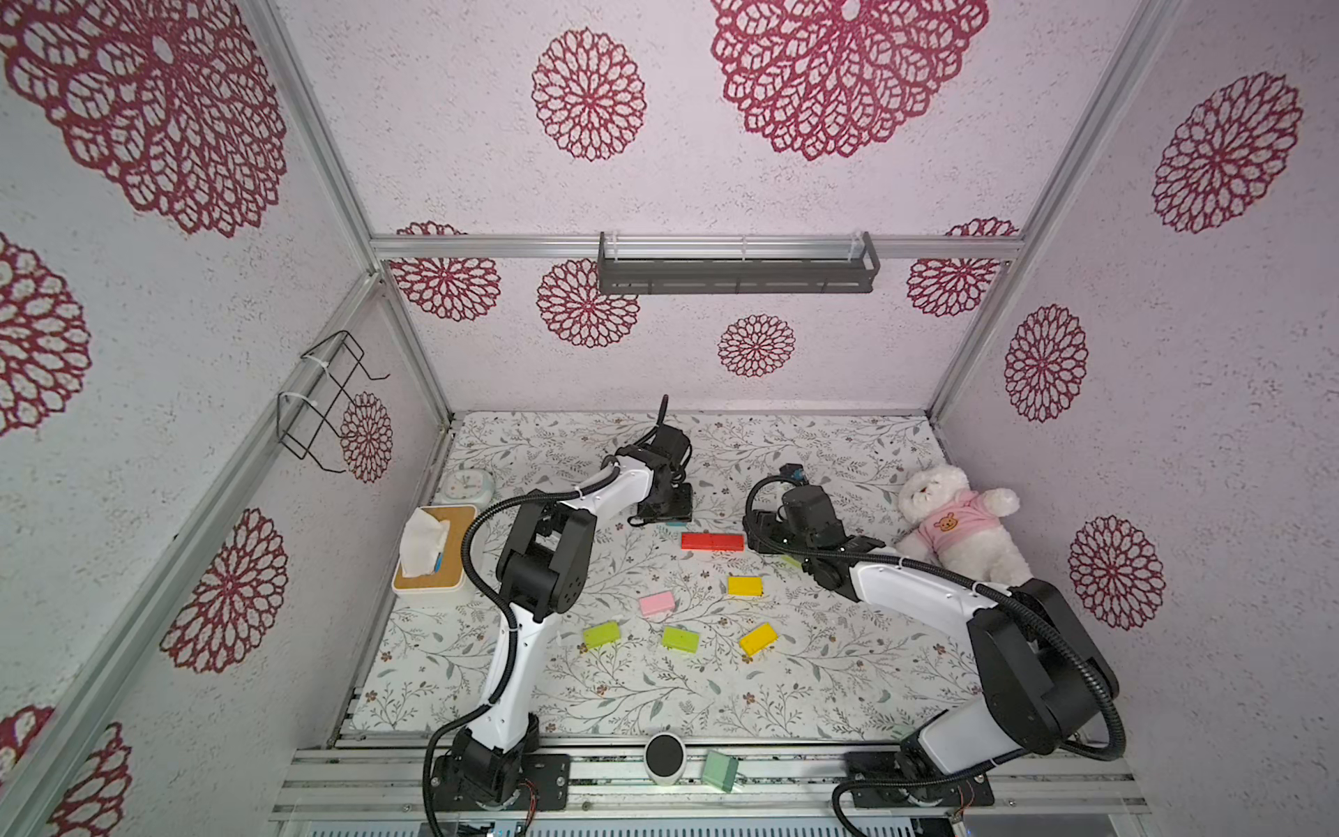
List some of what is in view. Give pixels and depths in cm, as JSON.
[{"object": "pink block", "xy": [664, 601], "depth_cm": 93.3}, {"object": "red block", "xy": [697, 541], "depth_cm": 100.9}, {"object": "yellow rectangular block", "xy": [736, 585], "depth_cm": 96.5}, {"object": "white teddy bear pink shirt", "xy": [956, 527], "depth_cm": 92.9}, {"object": "yellow block", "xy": [759, 638], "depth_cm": 89.2}, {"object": "green block", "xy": [609, 632], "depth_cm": 90.4}]
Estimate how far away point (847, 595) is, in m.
0.663
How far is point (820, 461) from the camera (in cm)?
115.4
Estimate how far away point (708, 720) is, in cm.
81.2
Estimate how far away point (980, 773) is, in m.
0.758
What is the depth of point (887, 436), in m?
1.200
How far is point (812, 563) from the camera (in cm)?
70.4
